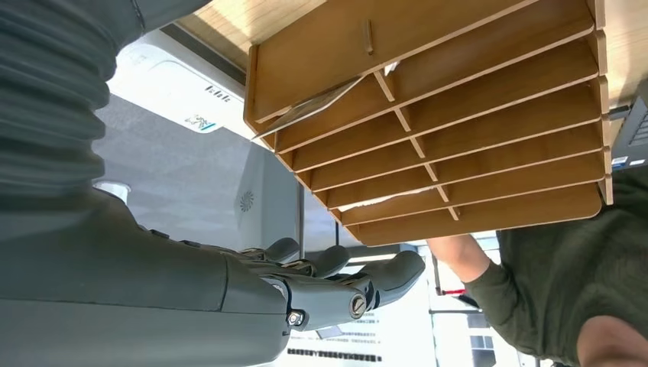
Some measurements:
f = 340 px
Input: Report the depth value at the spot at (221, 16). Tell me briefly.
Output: 242 mm or so.
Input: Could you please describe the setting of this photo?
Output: It is a bright indoor room, seen at a tilted angle, with a light wood-grain surface and a grey floor.
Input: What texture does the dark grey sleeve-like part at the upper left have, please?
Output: Ribbed, with ridges
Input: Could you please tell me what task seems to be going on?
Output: Sorting papers in a wooden organiser
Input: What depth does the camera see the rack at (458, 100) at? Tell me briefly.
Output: About 209 mm from the camera.
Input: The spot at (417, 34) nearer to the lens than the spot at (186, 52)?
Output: Yes
